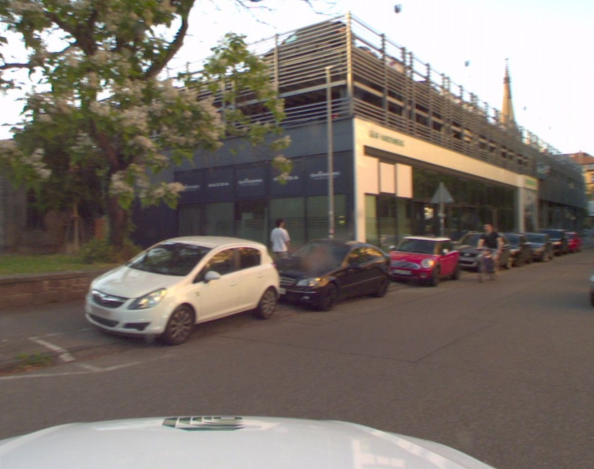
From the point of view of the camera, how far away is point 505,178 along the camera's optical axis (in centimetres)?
3750

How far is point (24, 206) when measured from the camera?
22.9 metres

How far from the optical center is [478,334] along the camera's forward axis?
8.03m

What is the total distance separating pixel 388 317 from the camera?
9688mm

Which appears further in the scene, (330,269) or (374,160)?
(374,160)

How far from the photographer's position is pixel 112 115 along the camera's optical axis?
22.4 ft

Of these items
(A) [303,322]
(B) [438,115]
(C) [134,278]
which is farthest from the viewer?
(B) [438,115]

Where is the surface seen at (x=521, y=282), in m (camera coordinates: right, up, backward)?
(6.49, -1.41, -16.54)

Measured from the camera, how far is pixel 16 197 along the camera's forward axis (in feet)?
73.8

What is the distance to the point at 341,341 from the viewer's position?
728 centimetres

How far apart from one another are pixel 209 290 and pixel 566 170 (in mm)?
62230

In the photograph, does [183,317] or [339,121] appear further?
[339,121]

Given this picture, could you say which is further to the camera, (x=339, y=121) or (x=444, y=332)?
(x=339, y=121)

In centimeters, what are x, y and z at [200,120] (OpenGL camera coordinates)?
(-170, 193, -820)

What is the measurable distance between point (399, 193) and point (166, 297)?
17.2 meters

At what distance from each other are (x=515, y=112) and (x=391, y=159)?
76.9ft

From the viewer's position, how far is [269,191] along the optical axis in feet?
69.0

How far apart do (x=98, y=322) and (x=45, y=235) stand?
795 inches

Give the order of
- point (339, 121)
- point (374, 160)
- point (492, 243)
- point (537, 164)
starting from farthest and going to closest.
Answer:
1. point (537, 164)
2. point (374, 160)
3. point (339, 121)
4. point (492, 243)

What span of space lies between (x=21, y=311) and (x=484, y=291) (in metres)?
11.4

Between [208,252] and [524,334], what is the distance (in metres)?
4.95

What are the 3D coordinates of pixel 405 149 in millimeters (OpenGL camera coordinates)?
(4485, 3716, -23097)

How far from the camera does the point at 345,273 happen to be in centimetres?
1145
